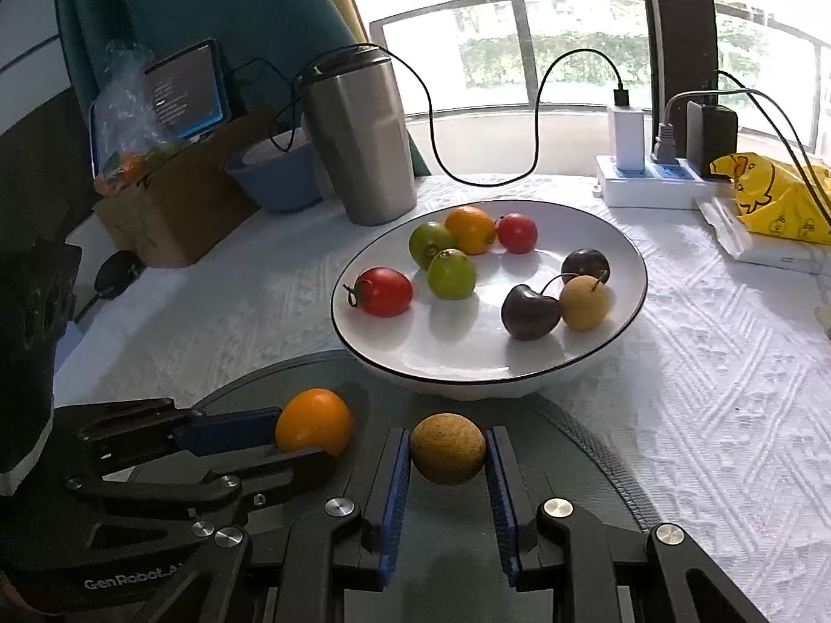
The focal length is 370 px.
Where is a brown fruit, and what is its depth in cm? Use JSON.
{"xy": [449, 447], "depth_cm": 11.0}
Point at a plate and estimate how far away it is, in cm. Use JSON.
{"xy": [573, 362], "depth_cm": 13.9}
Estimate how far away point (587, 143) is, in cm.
147.4
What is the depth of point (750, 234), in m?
0.19
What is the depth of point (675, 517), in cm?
11.4
